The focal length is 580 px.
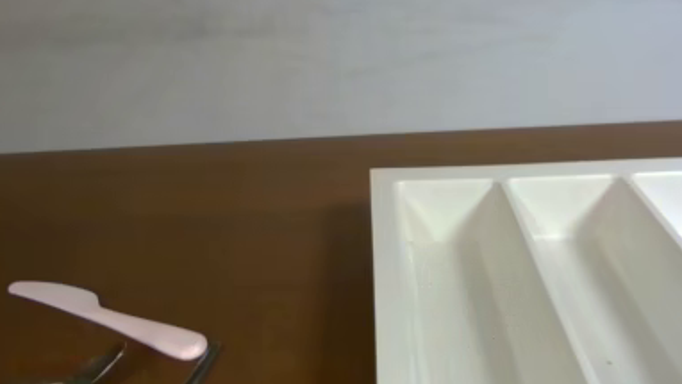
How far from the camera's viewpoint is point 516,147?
22.61 inches

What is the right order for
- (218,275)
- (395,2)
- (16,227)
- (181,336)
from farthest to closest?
(395,2) → (16,227) → (218,275) → (181,336)

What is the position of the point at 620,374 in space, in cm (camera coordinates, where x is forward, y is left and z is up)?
(32.2, -15.1, -9.9)

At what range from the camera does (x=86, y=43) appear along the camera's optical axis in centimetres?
57.6

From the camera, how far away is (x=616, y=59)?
23.05 inches

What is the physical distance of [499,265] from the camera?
39.2cm

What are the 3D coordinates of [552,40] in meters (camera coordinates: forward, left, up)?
(0.577, -0.200, 0.144)

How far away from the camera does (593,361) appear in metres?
0.330

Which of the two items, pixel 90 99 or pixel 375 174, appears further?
pixel 90 99

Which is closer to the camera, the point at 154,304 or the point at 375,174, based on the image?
the point at 154,304

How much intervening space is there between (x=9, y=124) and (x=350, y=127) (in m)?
0.376

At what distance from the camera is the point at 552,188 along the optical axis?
42.1 cm

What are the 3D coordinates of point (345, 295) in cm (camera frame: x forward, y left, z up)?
(38.9, -0.2, -7.0)

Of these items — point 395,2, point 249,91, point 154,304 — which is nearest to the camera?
point 154,304

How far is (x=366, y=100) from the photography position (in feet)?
1.981

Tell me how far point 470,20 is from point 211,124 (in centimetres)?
27.9

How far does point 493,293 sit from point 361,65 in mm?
292

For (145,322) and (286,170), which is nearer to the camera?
(145,322)

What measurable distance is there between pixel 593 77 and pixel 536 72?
0.184 ft

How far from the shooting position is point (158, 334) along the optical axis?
35.6 centimetres

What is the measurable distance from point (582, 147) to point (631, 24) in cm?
12.2

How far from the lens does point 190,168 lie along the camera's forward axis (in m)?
0.575

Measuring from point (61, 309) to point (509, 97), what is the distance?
1.503 feet
